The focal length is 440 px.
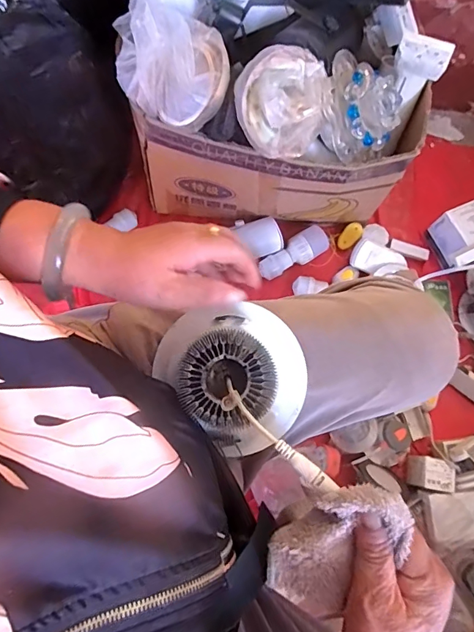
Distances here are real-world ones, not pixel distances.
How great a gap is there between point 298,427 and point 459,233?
0.611 meters

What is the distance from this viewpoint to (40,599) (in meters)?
0.171

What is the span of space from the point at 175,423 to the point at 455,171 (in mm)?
933

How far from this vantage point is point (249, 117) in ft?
1.964

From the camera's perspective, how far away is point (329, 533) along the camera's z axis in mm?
282

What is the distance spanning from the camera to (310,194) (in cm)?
73.8

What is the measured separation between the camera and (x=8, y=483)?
0.619 ft

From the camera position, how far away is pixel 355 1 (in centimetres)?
63.5

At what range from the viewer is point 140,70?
1.870 ft

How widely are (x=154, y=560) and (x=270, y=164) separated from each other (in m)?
0.574

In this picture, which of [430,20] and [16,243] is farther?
[430,20]

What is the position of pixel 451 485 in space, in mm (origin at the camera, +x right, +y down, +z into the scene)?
(354, 280, 737)

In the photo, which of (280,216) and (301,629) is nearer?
(301,629)

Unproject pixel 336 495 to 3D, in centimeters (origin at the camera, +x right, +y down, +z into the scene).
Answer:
(6.2, 11.3, 28.0)

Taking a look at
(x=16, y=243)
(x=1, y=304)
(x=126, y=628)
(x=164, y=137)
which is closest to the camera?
(x=126, y=628)

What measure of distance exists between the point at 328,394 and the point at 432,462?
0.465 m

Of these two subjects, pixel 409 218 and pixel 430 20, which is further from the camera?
pixel 409 218

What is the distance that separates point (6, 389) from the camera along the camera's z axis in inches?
8.23

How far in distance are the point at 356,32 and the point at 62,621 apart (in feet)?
2.622

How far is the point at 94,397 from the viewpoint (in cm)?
22.7

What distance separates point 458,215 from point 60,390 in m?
0.834

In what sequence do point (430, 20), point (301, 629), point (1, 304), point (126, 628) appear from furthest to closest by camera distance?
point (430, 20)
point (301, 629)
point (1, 304)
point (126, 628)

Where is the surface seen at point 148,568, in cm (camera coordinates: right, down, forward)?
(-4.1, 11.7, 20.4)
